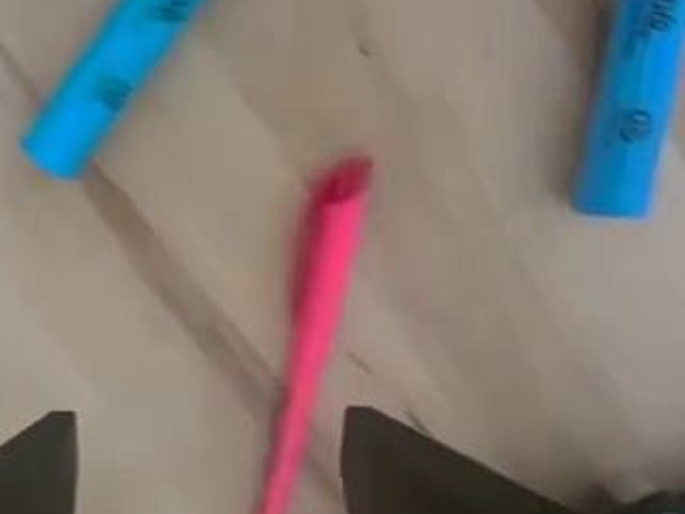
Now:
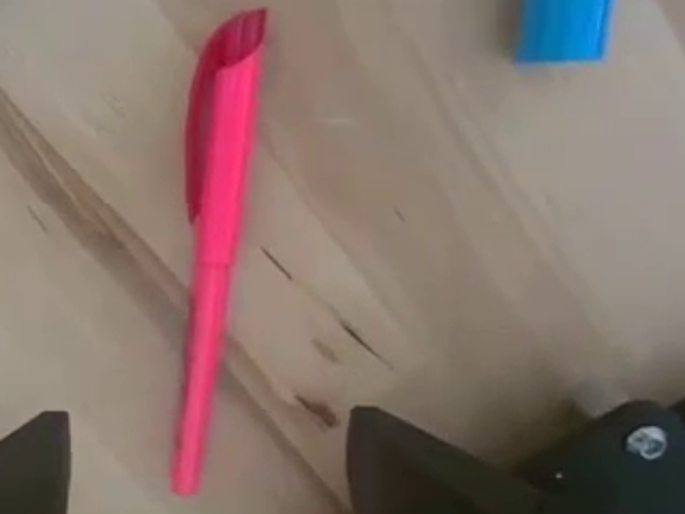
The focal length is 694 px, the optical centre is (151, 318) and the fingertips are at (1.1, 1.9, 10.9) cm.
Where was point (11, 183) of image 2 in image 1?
[136, 288]
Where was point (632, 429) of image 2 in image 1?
out of view
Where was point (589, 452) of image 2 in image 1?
out of view
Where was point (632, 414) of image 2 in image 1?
[657, 502]
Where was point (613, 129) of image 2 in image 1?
[647, 265]
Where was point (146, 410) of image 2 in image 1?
[233, 482]
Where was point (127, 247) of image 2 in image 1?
[232, 346]
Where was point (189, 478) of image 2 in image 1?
out of view
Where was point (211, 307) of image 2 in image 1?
[302, 401]
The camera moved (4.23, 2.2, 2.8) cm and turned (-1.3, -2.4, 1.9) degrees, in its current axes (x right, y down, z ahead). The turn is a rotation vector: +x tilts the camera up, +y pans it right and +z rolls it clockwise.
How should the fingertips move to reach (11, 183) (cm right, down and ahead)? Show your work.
In image 1: (136, 288)
Lens distortion: small
Corrected for the turn = (136, 288) rotated by (1.3, 2.4, -1.9) degrees = (164, 272)
Shift in x = 164 - 11 = 153 px
Pixels from centre = 164 - 151 = 13 px
Depth = (focal length * move right - pixels from centre * move ahead) / shift = (694 * 4.23 - 13 * 2.8) / 153 = (2935.62 - 36.4) / 153 = 2899.22 / 153 = 18.9 cm
Right of the camera = (x - centre x) * depth / focal length = (11 - 151) * 18.9 / 694 = -3.8 cm
Down from the camera = (y - centre y) * depth / focal length = (183 - 318) * 18.9 / 694 = -3.7 cm
From the fingertips = (right, down, depth) - fingertips = (-3.8, -3.7, 18.9) - (1.1, 1.9, 10.9) = (-4.9, -5.6, 8.0) cm
Would closing now pinch that exact spot? no
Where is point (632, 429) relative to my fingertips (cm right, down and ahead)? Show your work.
In image 1: out of view, so can't triangulate
Depth by eye: about 17.8 cm
Right of the camera: about 12.5 cm
Down from the camera: about 2.9 cm
From the fingertips = (right, down, depth) - fingertips = (12.5, 2.9, 17.8) - (1.1, 1.9, 10.9) = (11.4, 1.0, 6.9) cm
Would closing now pinch that exact spot? no
